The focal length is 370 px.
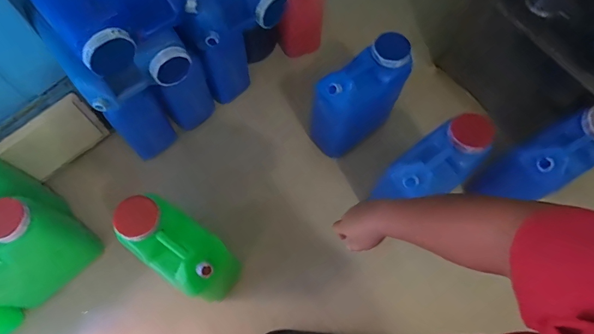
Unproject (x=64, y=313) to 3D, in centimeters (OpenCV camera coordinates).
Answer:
(-83.4, 52.4, 124.8)

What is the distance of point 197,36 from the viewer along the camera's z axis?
109.0cm

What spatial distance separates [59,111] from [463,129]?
133.0 cm

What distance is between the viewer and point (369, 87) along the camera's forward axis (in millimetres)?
1227

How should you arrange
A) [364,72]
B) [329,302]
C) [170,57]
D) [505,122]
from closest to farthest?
[170,57] → [364,72] → [329,302] → [505,122]

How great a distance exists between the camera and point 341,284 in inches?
54.38

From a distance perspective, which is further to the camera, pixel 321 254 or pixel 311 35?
pixel 311 35

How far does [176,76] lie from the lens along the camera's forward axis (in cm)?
109.5

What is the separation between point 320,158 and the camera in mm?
1458

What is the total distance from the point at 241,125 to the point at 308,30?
1.612 ft

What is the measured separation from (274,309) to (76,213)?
0.872 m

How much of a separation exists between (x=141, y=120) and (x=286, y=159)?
56.9 centimetres

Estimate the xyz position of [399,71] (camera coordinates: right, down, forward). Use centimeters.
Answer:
(33.4, -31.1, 124.2)

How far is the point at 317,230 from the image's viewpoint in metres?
1.407

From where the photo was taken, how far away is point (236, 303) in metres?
1.411

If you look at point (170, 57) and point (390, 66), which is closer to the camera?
point (170, 57)

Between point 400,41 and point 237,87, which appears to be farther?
point 237,87

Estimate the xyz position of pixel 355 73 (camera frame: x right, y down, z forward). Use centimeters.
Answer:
(18.4, -29.5, 119.3)

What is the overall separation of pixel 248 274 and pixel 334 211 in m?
0.432

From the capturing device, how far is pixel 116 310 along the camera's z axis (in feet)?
4.281

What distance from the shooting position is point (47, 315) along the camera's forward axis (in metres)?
1.225

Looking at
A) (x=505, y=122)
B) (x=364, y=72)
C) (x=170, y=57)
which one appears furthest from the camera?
(x=505, y=122)

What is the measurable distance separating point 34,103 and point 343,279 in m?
1.243
